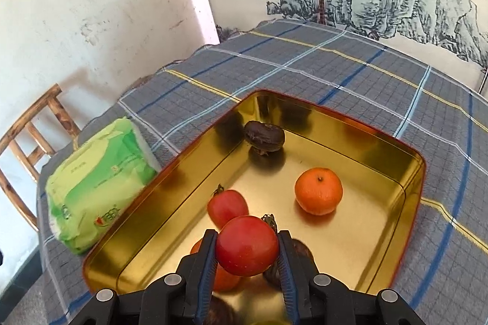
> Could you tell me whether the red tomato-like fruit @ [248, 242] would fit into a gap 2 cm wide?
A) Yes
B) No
B) No
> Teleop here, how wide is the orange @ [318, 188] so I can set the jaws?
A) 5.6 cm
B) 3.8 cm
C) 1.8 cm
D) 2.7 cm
B) 3.8 cm
